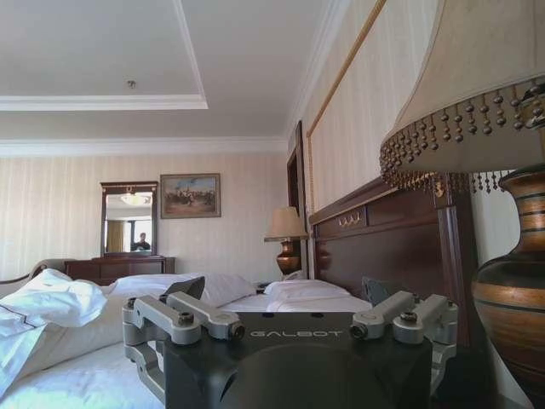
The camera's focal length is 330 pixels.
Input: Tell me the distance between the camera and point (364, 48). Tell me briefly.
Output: About 1.67m.
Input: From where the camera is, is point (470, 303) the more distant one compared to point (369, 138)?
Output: no
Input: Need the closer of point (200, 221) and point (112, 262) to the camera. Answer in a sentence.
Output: Point (112, 262) is the nearer one.
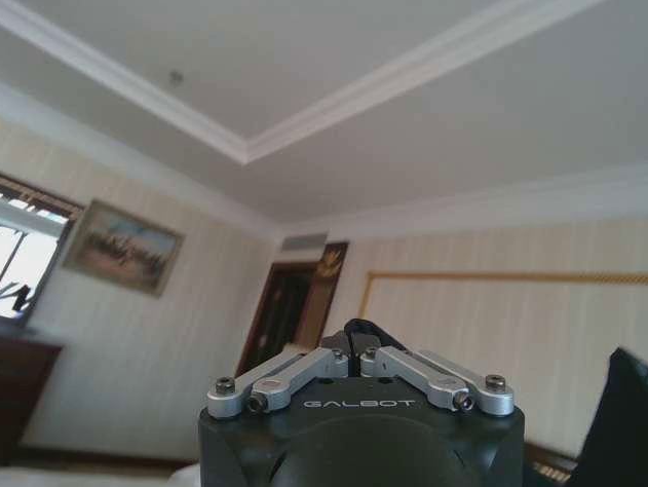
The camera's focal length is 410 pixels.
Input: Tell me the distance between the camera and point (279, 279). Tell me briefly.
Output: About 4.03m.
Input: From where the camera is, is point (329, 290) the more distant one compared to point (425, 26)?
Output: yes
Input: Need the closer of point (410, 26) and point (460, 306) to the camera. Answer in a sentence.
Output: Point (410, 26) is the nearer one.
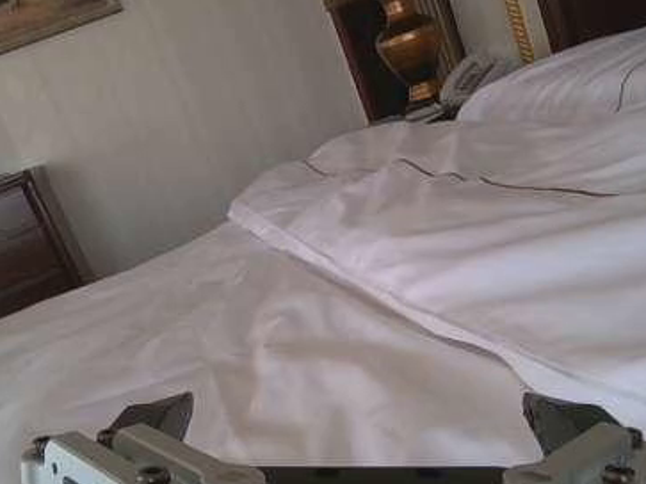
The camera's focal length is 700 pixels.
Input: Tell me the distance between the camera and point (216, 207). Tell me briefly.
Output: About 3.40m.
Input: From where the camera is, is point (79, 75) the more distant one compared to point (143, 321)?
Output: yes
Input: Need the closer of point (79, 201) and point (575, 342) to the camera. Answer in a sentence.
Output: Point (575, 342) is the nearer one.
